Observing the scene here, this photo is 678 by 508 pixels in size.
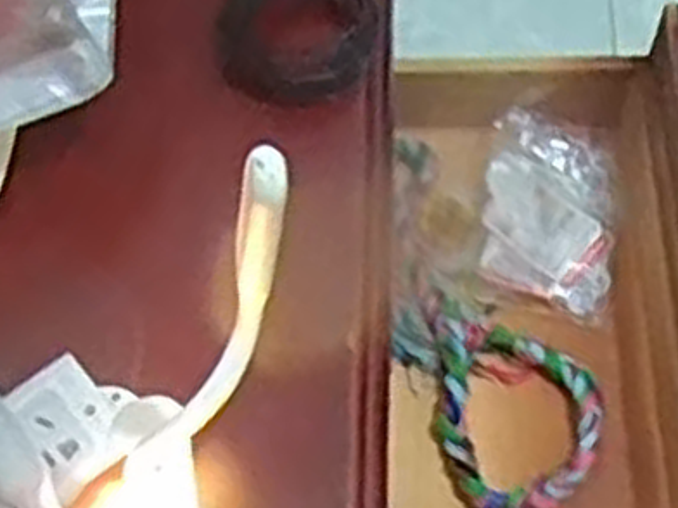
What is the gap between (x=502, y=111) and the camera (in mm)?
816

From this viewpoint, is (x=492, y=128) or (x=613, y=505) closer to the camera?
(x=613, y=505)

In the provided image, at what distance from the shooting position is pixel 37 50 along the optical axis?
0.555m

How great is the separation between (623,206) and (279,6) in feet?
0.890

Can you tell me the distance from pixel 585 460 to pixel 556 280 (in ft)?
0.384

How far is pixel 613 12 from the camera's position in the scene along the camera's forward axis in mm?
1243

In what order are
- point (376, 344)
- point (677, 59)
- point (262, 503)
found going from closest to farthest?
point (376, 344) < point (262, 503) < point (677, 59)

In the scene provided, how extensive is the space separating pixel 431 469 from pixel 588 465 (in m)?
0.088

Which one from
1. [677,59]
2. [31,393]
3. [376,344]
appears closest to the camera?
[31,393]

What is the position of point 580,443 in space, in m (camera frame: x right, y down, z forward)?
(0.136, 0.107, 0.727)

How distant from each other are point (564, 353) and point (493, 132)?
0.150 metres

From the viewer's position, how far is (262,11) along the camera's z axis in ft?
2.052

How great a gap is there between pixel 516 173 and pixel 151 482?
461 mm

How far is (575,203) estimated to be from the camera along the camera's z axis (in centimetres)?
80.0

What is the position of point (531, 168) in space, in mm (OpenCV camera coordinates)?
(120, -53, 805)

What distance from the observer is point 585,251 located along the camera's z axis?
78.6 centimetres

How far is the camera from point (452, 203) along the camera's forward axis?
79.6 cm

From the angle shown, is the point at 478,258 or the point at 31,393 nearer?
the point at 31,393

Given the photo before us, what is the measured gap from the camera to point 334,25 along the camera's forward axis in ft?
2.068

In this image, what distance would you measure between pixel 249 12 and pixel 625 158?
0.280m

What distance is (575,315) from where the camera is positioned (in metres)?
0.765

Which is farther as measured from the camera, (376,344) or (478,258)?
(478,258)

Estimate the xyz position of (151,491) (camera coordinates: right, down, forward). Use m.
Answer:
(-0.056, 0.071, 0.388)
